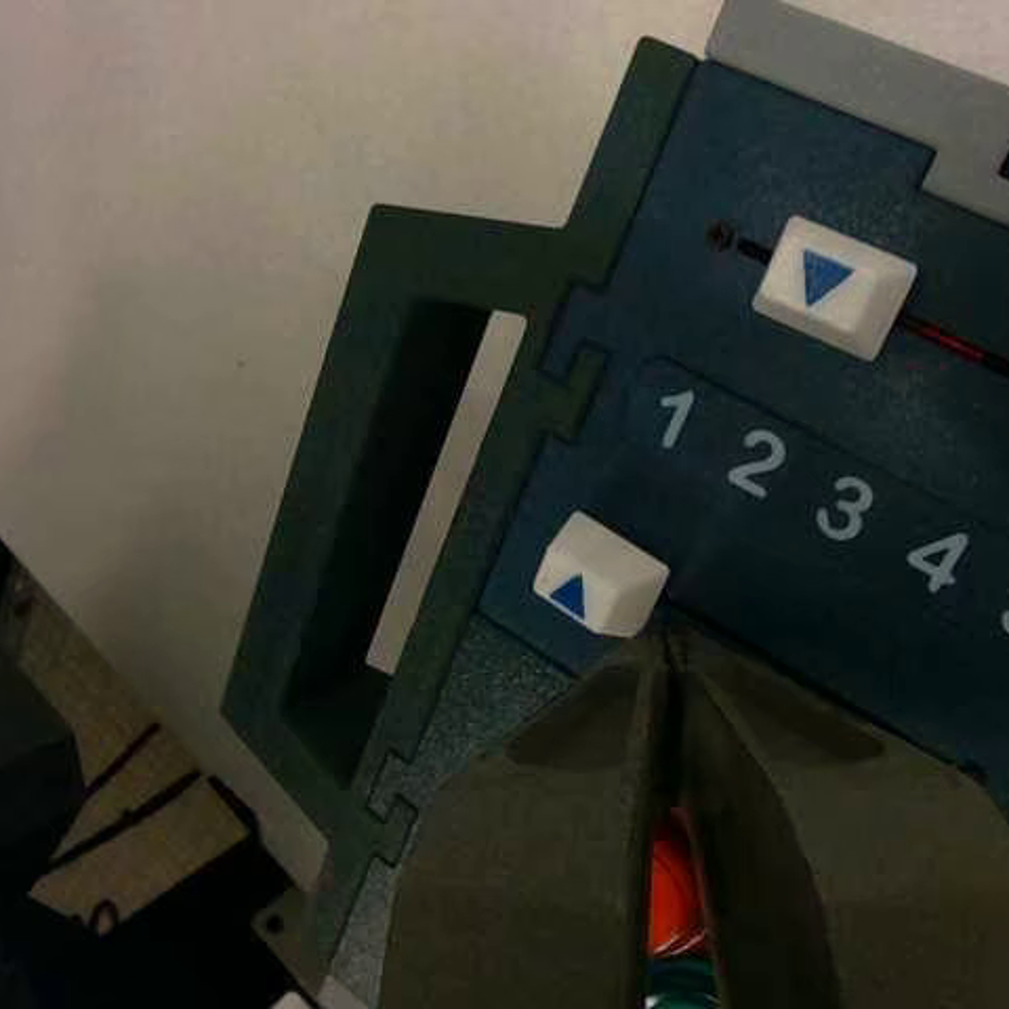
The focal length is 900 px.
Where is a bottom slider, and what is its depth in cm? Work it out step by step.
Pixel: (602, 574)
Opposite edges: (547, 547), (650, 611)
Apparent size = sqrt((650 - 547)^2 + (611 - 547)^2) = 121 px
Physical size ≈ 1.9 cm
Distance = focal length * physical size / apparent size = 900 * 1.9 / 121 = 14.1 cm
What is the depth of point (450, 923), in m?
0.070
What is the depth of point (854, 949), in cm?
6.9
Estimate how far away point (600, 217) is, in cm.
14.1
